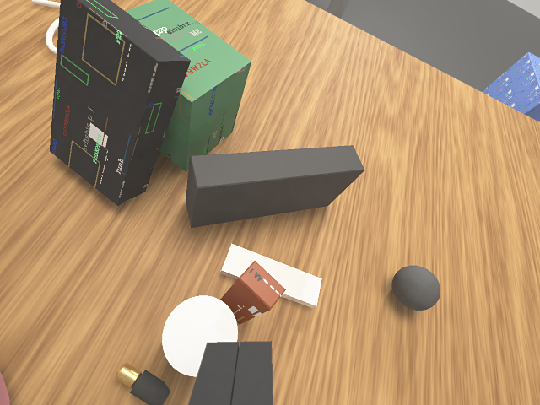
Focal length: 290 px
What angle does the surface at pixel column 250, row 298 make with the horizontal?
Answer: 90 deg
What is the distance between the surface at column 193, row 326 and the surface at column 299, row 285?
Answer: 11.5 cm
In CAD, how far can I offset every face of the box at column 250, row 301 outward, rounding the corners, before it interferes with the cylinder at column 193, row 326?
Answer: 1.2 cm
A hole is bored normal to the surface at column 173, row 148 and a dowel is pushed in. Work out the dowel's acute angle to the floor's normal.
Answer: 90 deg
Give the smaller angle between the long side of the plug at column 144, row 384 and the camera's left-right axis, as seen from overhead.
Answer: 29 deg
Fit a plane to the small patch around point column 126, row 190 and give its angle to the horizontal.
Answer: 89 deg
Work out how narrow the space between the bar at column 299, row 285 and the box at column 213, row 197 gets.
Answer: 2.3 cm
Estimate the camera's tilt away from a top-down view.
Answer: 32 deg
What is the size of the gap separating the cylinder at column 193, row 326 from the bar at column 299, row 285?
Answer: 3.4 cm
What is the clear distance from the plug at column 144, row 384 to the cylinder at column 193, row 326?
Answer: 1.0 cm
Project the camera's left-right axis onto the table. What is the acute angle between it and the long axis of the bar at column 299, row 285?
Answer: 16 deg
